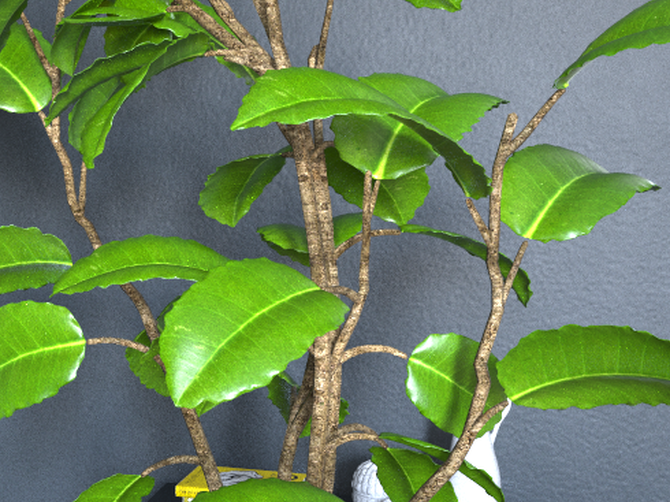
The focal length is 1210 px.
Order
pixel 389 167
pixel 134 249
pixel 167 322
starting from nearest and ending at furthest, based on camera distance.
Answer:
pixel 167 322, pixel 389 167, pixel 134 249

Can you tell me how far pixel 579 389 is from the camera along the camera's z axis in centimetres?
110

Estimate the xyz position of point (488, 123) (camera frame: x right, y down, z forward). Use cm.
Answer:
(27, -23, 221)

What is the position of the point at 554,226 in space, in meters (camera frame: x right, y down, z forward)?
(0.21, -0.02, 1.18)

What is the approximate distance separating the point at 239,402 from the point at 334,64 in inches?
25.7

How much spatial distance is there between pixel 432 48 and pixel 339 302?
4.14 ft

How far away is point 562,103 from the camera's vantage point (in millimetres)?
2194

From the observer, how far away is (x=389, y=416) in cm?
226

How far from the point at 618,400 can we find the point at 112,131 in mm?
1413

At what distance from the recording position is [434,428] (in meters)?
2.25

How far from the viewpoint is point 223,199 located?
139 cm

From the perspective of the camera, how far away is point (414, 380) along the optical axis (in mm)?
1213

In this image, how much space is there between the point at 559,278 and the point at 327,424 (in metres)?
1.14

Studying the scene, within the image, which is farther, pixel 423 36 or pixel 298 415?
pixel 423 36

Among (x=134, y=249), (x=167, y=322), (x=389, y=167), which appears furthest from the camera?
(x=134, y=249)

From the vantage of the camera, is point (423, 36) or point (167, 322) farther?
point (423, 36)

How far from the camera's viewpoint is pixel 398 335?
2248 millimetres

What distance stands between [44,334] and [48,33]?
3.95 ft

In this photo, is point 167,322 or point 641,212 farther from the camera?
point 641,212

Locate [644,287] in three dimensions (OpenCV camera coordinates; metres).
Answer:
(0.54, 0.06, 2.20)

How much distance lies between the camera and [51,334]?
1.24m

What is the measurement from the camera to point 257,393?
2.29 meters

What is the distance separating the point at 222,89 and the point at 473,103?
3.74ft
